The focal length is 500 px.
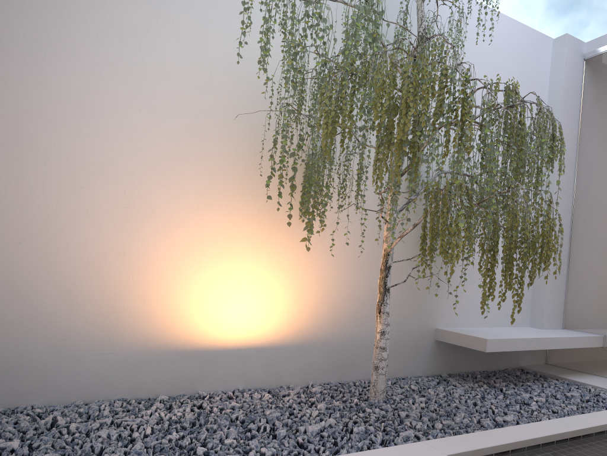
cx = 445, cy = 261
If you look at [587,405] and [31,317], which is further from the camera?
[587,405]

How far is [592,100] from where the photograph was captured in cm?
502

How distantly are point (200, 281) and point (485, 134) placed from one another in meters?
2.05

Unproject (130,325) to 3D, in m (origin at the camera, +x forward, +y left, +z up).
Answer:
(3.03, 1.90, -0.39)

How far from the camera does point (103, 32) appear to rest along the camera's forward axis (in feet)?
9.57

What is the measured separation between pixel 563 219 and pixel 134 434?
13.0 ft

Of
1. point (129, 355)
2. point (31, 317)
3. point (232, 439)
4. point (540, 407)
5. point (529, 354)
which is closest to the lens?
point (232, 439)

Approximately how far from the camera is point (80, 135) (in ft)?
9.40

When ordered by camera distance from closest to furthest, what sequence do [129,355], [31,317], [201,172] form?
[31,317] < [129,355] < [201,172]

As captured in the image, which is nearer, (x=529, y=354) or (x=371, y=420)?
(x=371, y=420)

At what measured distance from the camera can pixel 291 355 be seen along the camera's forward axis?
11.9 ft

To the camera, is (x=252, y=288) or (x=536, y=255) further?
(x=252, y=288)

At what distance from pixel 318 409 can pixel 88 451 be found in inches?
47.4

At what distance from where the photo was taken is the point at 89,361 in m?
2.92

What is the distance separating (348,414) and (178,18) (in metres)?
2.71

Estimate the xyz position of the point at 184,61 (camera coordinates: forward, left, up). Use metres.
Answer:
(3.17, 1.67, 1.27)

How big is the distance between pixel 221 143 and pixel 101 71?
0.74 meters

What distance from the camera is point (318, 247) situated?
3.72 metres

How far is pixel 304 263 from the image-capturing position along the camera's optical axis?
3.67 m

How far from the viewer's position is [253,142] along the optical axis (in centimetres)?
343

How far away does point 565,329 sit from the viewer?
5.05 metres

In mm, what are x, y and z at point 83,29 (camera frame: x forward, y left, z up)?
(2862, 2092, 1332)

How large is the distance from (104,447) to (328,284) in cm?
179
